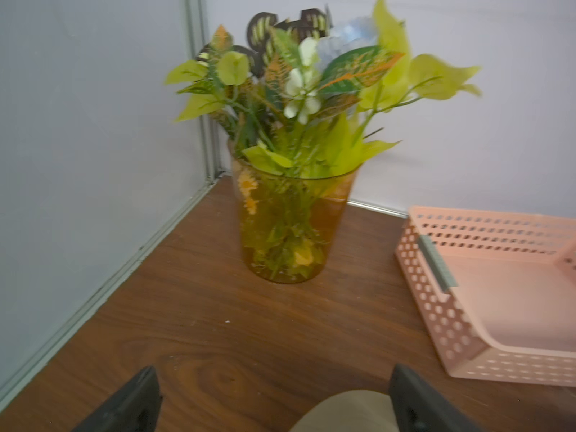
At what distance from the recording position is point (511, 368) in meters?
0.247

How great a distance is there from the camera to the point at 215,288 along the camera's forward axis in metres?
0.329

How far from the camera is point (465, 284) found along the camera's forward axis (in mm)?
383

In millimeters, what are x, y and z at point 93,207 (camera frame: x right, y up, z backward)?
(-256, 10, -301)

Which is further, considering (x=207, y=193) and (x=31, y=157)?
(x=207, y=193)

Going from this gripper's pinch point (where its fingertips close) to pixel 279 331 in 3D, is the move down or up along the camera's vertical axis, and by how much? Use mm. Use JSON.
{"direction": "down", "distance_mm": 78}

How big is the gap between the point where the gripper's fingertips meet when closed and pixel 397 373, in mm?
48

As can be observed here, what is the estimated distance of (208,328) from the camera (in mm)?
283

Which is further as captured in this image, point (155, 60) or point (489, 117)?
point (489, 117)

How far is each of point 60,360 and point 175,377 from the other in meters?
0.132

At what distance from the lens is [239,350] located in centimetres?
26.9

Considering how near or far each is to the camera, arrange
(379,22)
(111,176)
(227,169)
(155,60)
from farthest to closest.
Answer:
1. (227,169)
2. (155,60)
3. (111,176)
4. (379,22)

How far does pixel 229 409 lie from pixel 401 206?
1.526 feet

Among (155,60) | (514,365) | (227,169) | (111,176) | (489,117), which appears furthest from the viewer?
(227,169)

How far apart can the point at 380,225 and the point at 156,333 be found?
1.346 feet

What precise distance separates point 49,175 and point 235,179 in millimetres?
197

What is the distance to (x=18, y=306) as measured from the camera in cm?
23.0

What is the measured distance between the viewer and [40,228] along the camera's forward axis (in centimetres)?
24.3

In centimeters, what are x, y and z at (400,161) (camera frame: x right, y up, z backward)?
(20.9, 9.4, -48.2)

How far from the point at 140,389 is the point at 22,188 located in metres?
0.273

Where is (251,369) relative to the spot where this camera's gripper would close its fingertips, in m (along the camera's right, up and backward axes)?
(-0.034, -0.102, -0.165)

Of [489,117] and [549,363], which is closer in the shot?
[549,363]

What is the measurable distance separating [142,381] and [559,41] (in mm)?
542

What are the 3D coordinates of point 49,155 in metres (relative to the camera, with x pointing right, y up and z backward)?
(-0.251, 0.060, -0.242)

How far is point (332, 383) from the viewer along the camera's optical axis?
10.08 inches

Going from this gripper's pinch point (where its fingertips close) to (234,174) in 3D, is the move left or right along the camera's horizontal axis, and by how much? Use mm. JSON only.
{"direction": "left", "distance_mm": 56}

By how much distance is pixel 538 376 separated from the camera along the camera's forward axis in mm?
260
